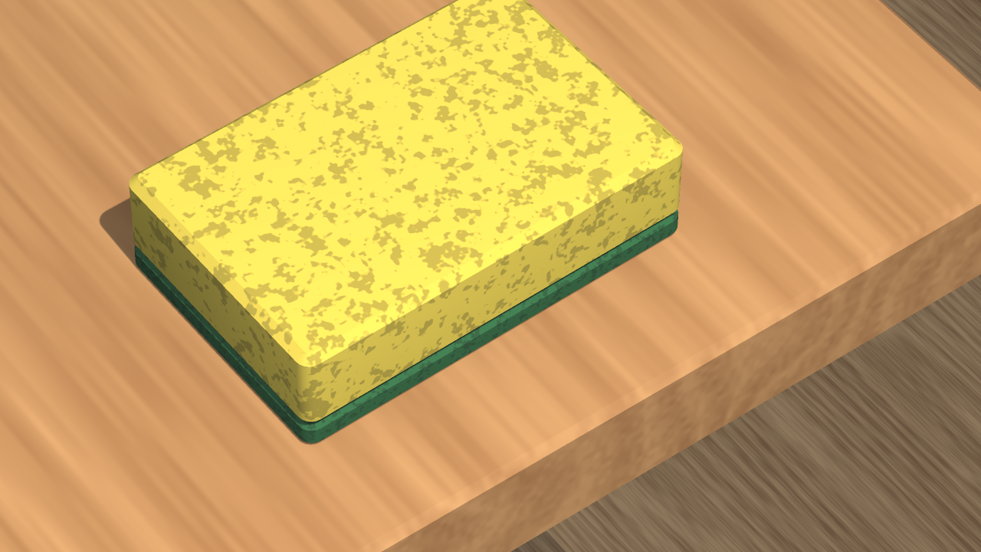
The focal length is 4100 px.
Operator: Is the gap between the camera and the sponge near (404,208) smaller than 20 inches? Answer yes or no.
Robot: No.
Operator: Say the depth of pixel (537,216). Give it in inches.
Robot: Approx. 33.6 inches.
Operator: Quick one: depth of pixel (967,320) in inches?
Robot: Approx. 76.8 inches.
